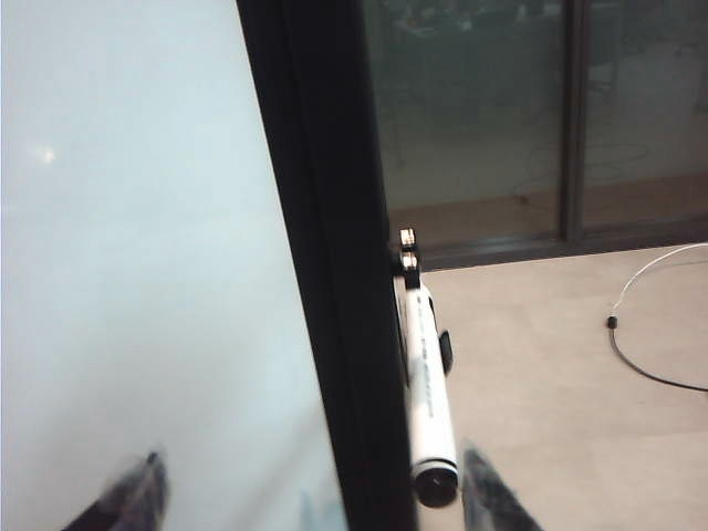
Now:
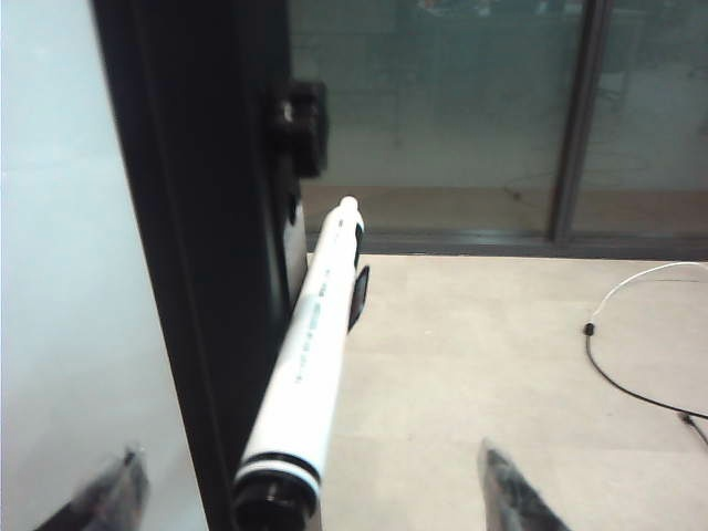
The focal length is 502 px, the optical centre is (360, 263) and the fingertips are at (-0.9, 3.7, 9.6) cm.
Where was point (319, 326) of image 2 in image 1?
[431, 379]
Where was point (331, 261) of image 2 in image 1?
[422, 331]
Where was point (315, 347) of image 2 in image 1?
[433, 393]
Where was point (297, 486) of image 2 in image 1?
[447, 474]
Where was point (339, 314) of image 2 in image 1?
[438, 367]
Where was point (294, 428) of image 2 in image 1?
[438, 444]
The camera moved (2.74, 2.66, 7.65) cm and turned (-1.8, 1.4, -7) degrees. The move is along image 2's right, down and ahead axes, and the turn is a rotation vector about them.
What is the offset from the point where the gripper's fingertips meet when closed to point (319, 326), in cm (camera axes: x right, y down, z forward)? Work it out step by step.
In image 1: (431, 379)
Lens distortion: small
Corrected for the turn = (431, 379) rotated by (1.8, -1.4, 7) degrees = (405, 369)
Shift in x = 405 - 319 = 86 px
Pixels from centre = 405 - 360 = 45 px
Depth = (focal length · move right - pixels from centre · move ahead) / shift = (502 · 2.74 - 45 · 7.65) / 86 = (1375.48 - 344.25) / 86 = 1031.23 / 86 = 12.0 cm
Right of the camera = (x - centre x) · depth / focal length = (319 - 360) · 12.0 / 502 = -1.0 cm
Down from the camera = (y - centre y) · depth / focal length = (326 - 263) · 12.0 / 502 = 1.5 cm
Offset = (right, down, depth) - fingertips = (-1.0, 1.5, 12.0) - (-0.9, 3.7, 9.6) = (-0.1, -2.2, 2.4) cm
Would closing now pinch that exact spot? no
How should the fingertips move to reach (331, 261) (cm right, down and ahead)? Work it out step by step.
In image 1: (422, 331)
Lens distortion: small
Corrected for the turn = (422, 331) rotated by (1.8, -1.4, 7) degrees = (402, 321)
Shift in x = 402 - 331 = 71 px
Pixels from centre = 402 - 360 = 42 px
Depth = (focal length · move right - pixels from centre · move ahead) / shift = (502 · 2.74 - 42 · 7.65) / 71 = (1375.48 - 321.3) / 71 = 1054.18 / 71 = 14.8 cm
Right of the camera = (x - centre x) · depth / focal length = (331 - 360) · 14.8 / 502 = -0.9 cm
Down from the camera = (y - centre y) · depth / focal length = (261 - 263) · 14.8 / 502 = -0.1 cm
Offset = (right, down, depth) - fingertips = (-0.9, -0.1, 14.8) - (-0.9, 3.7, 9.6) = (0.0, -3.8, 5.2) cm
Would closing now pinch that exact spot? no
